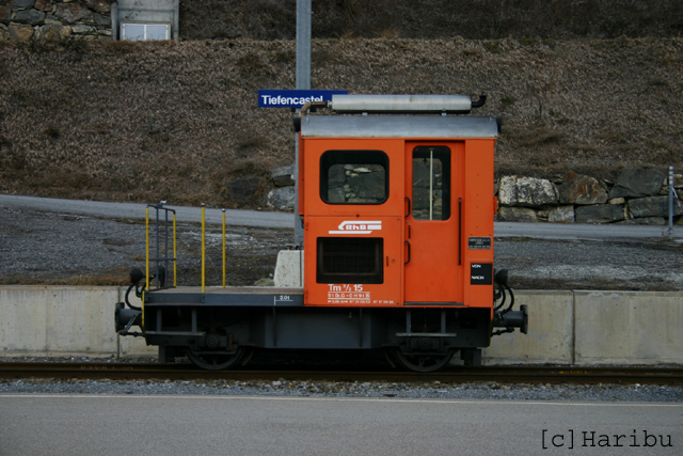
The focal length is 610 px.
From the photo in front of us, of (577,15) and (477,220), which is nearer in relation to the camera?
(477,220)

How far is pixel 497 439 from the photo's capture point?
5086mm

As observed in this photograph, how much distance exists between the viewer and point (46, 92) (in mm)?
31109

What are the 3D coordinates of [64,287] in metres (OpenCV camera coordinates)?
(-4.26, 0.92, 9.39)

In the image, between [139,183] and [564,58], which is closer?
[139,183]

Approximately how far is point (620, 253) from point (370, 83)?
64.0 ft

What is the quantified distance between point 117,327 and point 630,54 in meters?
33.7

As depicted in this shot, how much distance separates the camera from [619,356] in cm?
915

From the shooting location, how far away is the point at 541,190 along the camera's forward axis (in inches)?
886

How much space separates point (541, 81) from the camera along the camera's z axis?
31.9 m

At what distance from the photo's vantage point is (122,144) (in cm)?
2816

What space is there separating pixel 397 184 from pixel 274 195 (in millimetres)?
16322

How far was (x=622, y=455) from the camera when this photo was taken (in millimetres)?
4770

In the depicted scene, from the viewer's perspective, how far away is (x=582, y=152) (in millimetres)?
26250

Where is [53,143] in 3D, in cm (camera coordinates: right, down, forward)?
(-1324, -388, 2806)

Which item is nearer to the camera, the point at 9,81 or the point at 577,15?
the point at 9,81

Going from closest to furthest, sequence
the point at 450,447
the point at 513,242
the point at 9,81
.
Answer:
the point at 450,447, the point at 513,242, the point at 9,81

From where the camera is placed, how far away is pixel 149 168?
26312 millimetres

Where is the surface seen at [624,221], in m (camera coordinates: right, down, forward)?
(10.32, -0.23, 22.22)

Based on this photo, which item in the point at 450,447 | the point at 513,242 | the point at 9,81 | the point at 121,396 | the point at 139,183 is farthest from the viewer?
the point at 9,81

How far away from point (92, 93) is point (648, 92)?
28.2 m

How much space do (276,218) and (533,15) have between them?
27.9 meters

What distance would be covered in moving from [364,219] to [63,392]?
407 cm
